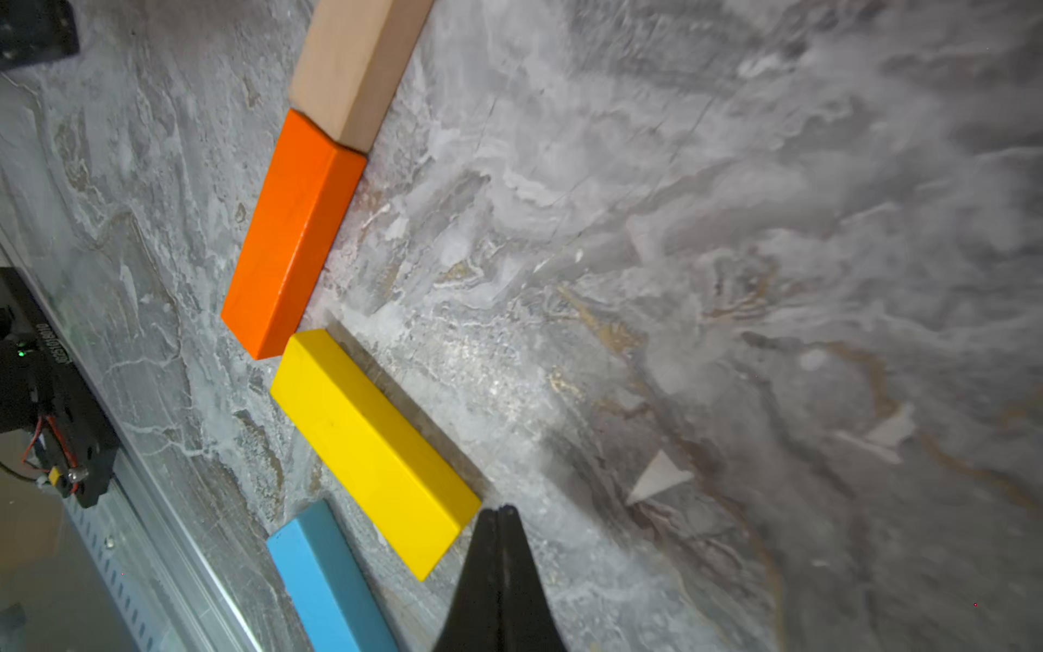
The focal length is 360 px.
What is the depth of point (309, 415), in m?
0.137
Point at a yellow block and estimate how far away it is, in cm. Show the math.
Position in the image: (403, 485)
Opposite edges: (284, 353), (451, 542)
Size in the image = √((451 - 284)² + (542 - 353)²) = 252 px
Actual size ≈ 8.9 cm
Depth = focal length × actual size / size in the image = 360 × 8.9 / 252 = 12.7 cm
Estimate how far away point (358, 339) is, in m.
0.143
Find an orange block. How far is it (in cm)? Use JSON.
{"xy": [313, 177], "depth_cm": 12.4}
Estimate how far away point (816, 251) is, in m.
0.081
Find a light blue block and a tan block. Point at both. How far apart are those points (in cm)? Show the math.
Light blue block: at (342, 619), depth ≈ 14.4 cm
Tan block: at (360, 42), depth ≈ 11.0 cm
Offset in the image plane ≈ 19.0 cm
Depth offset = 14.4 - 11.0 = 3.4 cm
Total distance = √(offset in the image plane² + depth offset²) = √(19.0² + 3.4²) = 19.3 cm
